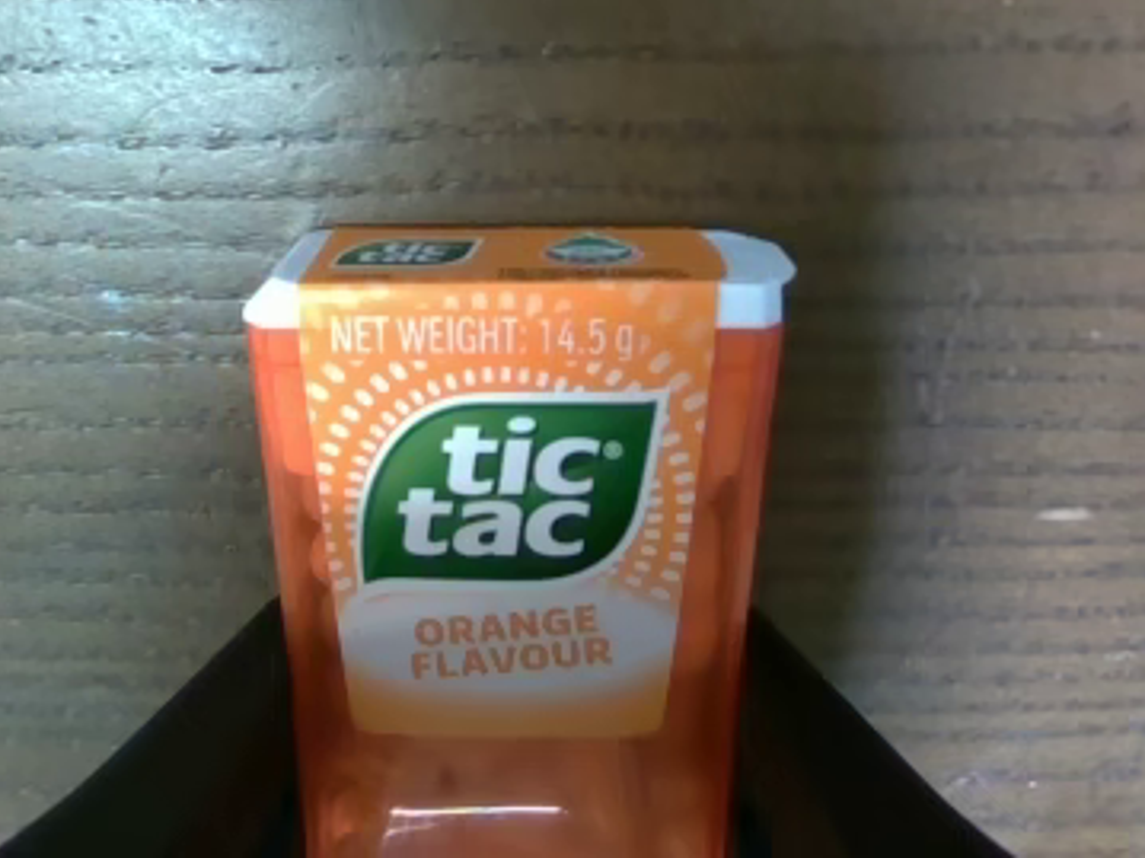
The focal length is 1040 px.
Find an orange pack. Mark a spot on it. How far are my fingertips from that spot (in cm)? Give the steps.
Where the fingertips would meet: pixel (496, 669), depth ≈ 9.6 cm
Orange pack: pixel (521, 374), depth ≈ 6.9 cm
Ahead = object depth − fingertip depth = 6.9 − 9.6 = -2.7 cm
Right of the fingertips ≈ 0.2 cm
Down from the fingertips ≈ -3.0 cm
Total distance = √(ahead² + right² + down²) = √((-2.7)² + 0.2² + (-3.0)²) = 4.0 cm
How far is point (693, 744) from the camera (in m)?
0.076
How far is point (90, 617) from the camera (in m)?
0.091
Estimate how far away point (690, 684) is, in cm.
7.5
